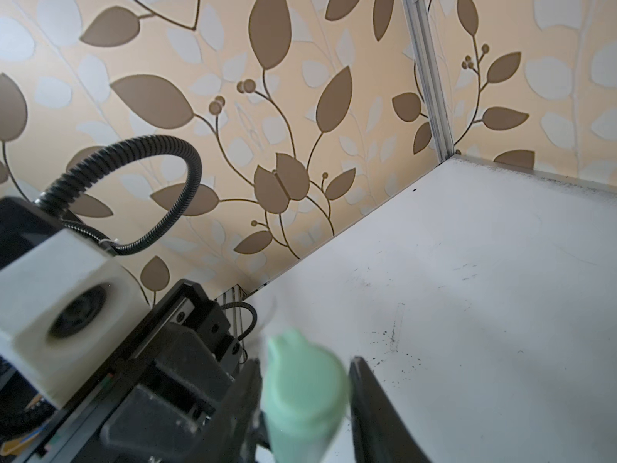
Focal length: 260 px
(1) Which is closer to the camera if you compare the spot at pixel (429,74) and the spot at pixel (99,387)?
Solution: the spot at pixel (99,387)
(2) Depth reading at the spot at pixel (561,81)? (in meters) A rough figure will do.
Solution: approximately 0.45 m
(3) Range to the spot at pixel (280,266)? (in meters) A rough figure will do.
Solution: approximately 0.79 m
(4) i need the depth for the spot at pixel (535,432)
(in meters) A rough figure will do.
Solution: approximately 0.28 m
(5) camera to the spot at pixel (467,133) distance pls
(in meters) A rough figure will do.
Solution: approximately 0.69 m
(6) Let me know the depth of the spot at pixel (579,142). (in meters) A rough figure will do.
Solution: approximately 0.47 m
